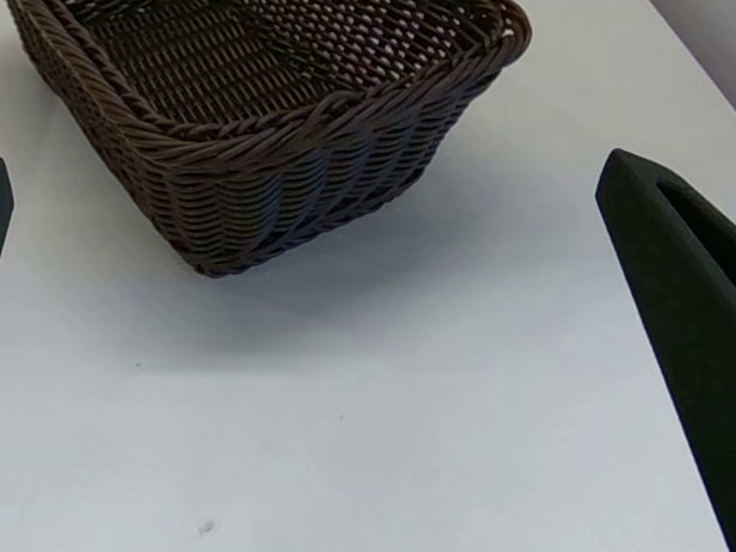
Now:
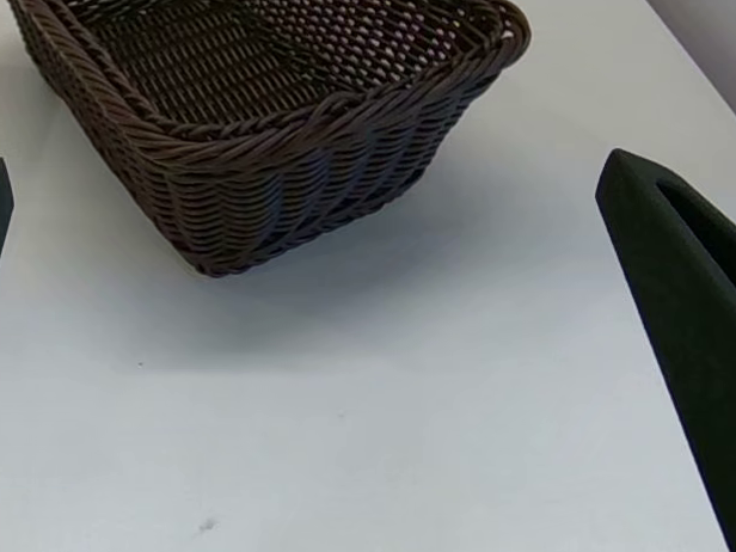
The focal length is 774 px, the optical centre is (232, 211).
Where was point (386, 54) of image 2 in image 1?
[386, 52]
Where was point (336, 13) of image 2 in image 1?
[335, 11]
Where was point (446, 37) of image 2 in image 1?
[446, 35]
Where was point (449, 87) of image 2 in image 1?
[450, 86]
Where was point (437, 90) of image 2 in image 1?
[438, 89]
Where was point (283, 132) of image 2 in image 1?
[282, 131]
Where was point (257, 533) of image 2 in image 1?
[256, 535]
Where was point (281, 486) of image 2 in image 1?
[280, 488]
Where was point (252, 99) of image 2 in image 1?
[251, 98]
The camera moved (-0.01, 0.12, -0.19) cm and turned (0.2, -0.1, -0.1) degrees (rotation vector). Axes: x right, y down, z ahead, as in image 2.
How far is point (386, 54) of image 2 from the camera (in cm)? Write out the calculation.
Same point in image 1: (386, 52)
Lens distortion: small
Without the rotation = (386, 52) rotated by (-0.2, 0.1, 0.1) degrees = (388, 55)
Shift in x = 388 - 386 = 2 px, too small to triangulate
Depth ≈ 42.3 cm
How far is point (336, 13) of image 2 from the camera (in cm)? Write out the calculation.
Same point in image 1: (335, 11)
Lens distortion: small
Without the rotation = (335, 11) rotated by (-0.2, 0.1, 0.1) degrees = (337, 14)
Shift in x = 337 - 336 = 1 px, too small to triangulate
Depth ≈ 45.4 cm
